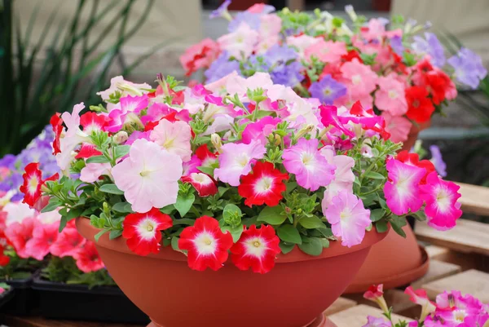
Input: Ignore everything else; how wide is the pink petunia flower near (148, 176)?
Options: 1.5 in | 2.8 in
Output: 2.8 in
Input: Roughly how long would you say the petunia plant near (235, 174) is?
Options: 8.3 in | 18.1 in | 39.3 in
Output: 18.1 in
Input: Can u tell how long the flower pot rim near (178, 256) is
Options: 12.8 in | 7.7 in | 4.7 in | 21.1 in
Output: 12.8 in
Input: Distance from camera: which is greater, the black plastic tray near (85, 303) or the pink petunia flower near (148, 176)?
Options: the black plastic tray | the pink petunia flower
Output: the black plastic tray
